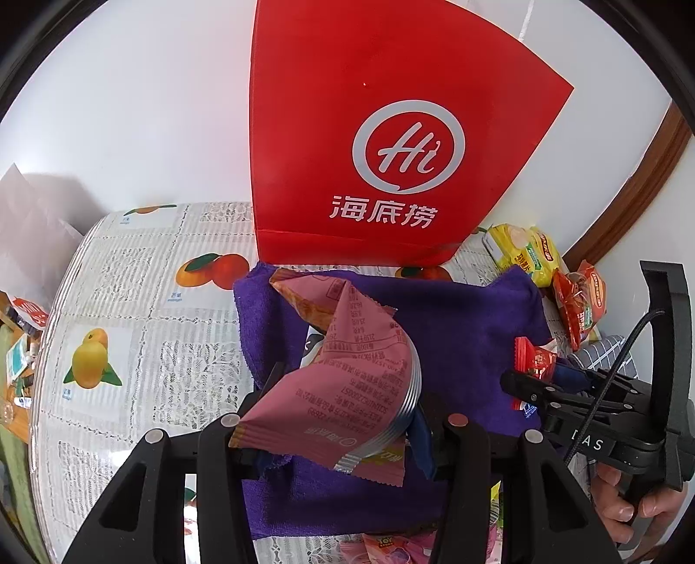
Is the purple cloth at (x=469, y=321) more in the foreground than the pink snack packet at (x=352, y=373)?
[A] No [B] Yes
[A] No
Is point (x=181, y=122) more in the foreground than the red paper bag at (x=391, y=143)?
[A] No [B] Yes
[A] No
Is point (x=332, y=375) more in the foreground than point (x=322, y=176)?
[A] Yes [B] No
[A] Yes
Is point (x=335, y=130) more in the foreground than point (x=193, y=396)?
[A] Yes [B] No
[A] Yes
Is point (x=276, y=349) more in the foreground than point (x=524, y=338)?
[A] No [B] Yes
[A] No
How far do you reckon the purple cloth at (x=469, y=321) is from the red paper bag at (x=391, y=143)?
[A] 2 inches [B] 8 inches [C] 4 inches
[B] 8 inches
